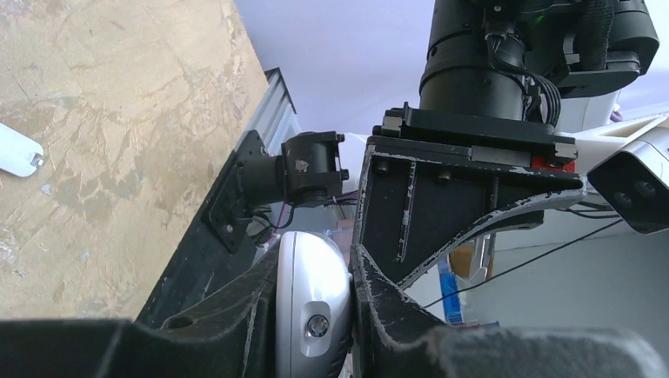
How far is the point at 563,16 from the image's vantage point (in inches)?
7.98

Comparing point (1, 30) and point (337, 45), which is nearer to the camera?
point (1, 30)

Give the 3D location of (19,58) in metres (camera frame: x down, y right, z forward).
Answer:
(-0.089, -0.216, 0.258)

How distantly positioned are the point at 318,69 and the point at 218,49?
0.232 m

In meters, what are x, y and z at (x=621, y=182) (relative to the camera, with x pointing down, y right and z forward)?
(-0.003, 0.142, 0.179)

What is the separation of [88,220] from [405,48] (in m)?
0.563

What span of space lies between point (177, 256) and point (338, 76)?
0.469 m

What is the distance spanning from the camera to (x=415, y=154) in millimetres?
173

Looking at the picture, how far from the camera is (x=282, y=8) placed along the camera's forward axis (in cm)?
64.2

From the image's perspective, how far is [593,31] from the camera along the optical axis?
0.199 m

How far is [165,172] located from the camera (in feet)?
1.241

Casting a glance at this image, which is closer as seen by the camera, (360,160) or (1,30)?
(1,30)

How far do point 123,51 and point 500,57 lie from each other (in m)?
0.329

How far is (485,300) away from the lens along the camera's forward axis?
2691mm

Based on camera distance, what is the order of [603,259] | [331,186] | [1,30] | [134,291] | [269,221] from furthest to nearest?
[603,259] > [269,221] > [331,186] > [134,291] > [1,30]

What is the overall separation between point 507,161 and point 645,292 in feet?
10.234

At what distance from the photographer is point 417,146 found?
173mm

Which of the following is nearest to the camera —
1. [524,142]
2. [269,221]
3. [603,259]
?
[524,142]

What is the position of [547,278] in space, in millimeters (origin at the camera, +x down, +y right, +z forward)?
(657, 1566, 2691)

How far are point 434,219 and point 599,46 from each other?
0.139 metres

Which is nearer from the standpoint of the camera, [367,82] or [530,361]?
[530,361]

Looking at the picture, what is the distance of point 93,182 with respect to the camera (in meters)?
0.296

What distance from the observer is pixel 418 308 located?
0.078m
